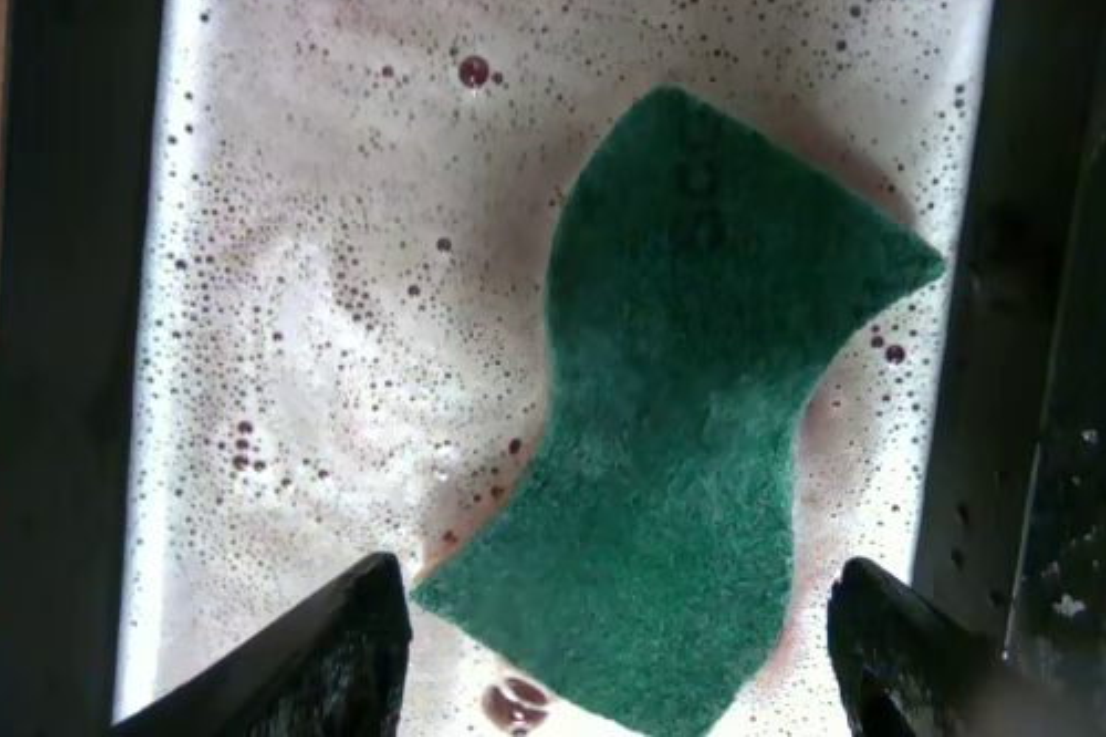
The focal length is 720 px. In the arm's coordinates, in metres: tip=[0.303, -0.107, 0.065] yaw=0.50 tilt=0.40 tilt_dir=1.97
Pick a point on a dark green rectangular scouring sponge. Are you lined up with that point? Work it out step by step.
Dark green rectangular scouring sponge: at (680, 450)
Where the gripper would land: (605, 504)
Error right in the image ~ 0.014 m
Error up in the image ~ 0.012 m
Image right, in the arm's axes = (cos(yaw), sin(yaw)) = (cos(0.50), sin(0.50)) = (0.878, 0.479)
Image up, in the arm's axes = (-sin(yaw), cos(yaw)) = (-0.479, 0.878)
Move = error right * image right + error up * image up = 0.014 * (0.878, 0.479) + 0.012 * (-0.479, 0.878) = (0.007, 0.017) m
New position = tip + move = (0.303, -0.107) + (0.007, 0.017) = (0.310, -0.090) m
Length of the move = sqrt(0.007**2 + 0.017**2) = 0.018 m
Lined up (within 0.02 m)? 0.018 < 0.02, so yes
